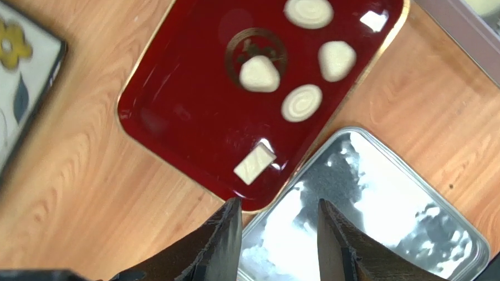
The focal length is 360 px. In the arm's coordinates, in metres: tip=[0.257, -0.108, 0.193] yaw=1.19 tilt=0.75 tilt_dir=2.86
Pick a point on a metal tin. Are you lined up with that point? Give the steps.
Metal tin: at (356, 174)
Going straight down, the gripper lands at: (297, 159)
Offset right in the image ≈ 0.053 m
Offset up in the image ≈ -0.014 m
Image right, in the arm's axes = (cos(yaw), sin(yaw)) = (cos(1.19), sin(1.19)) = (0.372, 0.928)
Image up, in the arm's axes = (-sin(yaw), cos(yaw)) = (-0.928, 0.372)
Move = offset right × image right + offset up × image up = 0.053 × (0.372, 0.928) + (-0.014) × (-0.928, 0.372) = (0.033, 0.044) m
New position = tip + move = (0.257, -0.108) + (0.033, 0.044) = (0.290, -0.064) m
Distance to move = √(0.033² + 0.044²) = 0.055 m
Lined up (within 0.02 m)? 0.055 ≥ 0.02, so no
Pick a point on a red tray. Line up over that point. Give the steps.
Red tray: at (190, 115)
Going straight down, the gripper lands at: (297, 159)
Offset right in the image ≈ -0.099 m
Offset up in the image ≈ 0.037 m
Image right, in the arm's axes = (cos(yaw), sin(yaw)) = (cos(1.19), sin(1.19)) = (0.372, 0.928)
Image up, in the arm's axes = (-sin(yaw), cos(yaw)) = (-0.928, 0.372)
Move = offset right × image right + offset up × image up = -0.099 × (0.372, 0.928) + 0.037 × (-0.928, 0.372) = (-0.071, -0.078) m
New position = tip + move = (0.257, -0.108) + (-0.071, -0.078) = (0.186, -0.186) m
Distance to move = √((-0.071)² + (-0.078)²) = 0.105 m
Already lined up (within 0.02 m)? 0.105 ≥ 0.02, so no
